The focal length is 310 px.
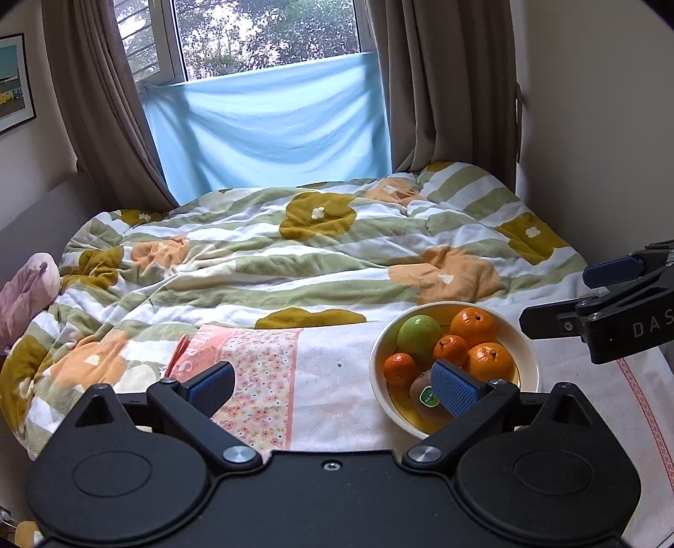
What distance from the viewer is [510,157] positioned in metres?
1.194

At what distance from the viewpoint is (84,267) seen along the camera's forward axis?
0.918 metres

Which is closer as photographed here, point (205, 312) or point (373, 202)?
point (205, 312)

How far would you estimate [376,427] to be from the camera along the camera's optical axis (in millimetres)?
313

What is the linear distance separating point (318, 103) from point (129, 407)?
4.961 feet

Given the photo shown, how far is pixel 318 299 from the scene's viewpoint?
759 mm

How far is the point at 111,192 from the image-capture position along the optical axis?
126.2 cm

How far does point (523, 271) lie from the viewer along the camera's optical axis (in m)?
0.722

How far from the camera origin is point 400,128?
1.167 meters

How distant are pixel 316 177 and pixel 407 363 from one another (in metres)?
1.335

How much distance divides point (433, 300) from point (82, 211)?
5.018 ft

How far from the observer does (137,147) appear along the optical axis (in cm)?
116.5

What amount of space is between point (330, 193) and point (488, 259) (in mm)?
569

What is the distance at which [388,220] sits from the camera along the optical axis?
0.892m

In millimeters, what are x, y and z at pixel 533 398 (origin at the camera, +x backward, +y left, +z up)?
(-86, -68, -36)

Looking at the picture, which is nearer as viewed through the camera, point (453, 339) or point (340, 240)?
point (453, 339)

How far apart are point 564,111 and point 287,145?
124.7 centimetres

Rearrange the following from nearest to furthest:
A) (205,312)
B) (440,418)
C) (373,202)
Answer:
(440,418), (205,312), (373,202)

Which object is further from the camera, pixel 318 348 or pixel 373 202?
pixel 373 202

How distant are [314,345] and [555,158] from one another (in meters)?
1.210

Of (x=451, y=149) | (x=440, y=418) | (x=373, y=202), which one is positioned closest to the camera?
(x=440, y=418)

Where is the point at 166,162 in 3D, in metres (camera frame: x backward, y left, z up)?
(-1.390, 0.875, 0.690)

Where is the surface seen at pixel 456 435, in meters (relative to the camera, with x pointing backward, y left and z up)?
(-0.068, -0.031, -0.035)
